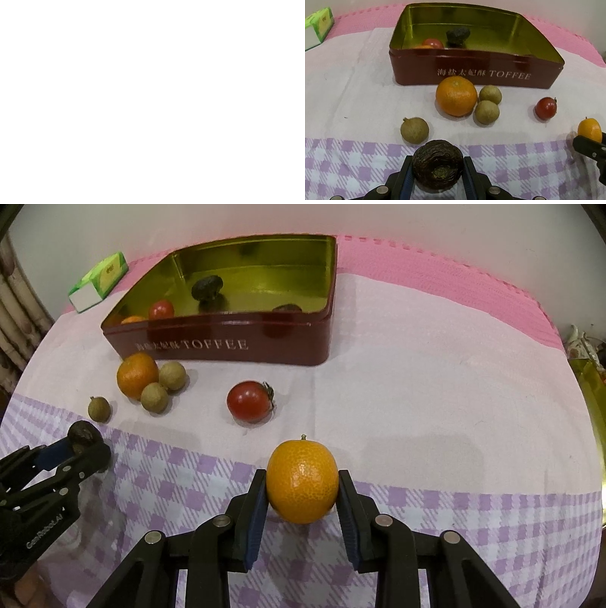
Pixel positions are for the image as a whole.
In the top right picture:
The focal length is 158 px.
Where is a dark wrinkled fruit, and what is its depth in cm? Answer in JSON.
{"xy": [437, 163], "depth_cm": 10.3}
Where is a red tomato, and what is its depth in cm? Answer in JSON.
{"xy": [433, 43], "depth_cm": 19.5}
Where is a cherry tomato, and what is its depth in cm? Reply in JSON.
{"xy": [546, 108], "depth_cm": 15.3}
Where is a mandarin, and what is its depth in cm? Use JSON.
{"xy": [456, 96], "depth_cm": 14.5}
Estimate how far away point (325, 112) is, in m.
0.165
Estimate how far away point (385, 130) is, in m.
0.156
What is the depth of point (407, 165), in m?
0.103
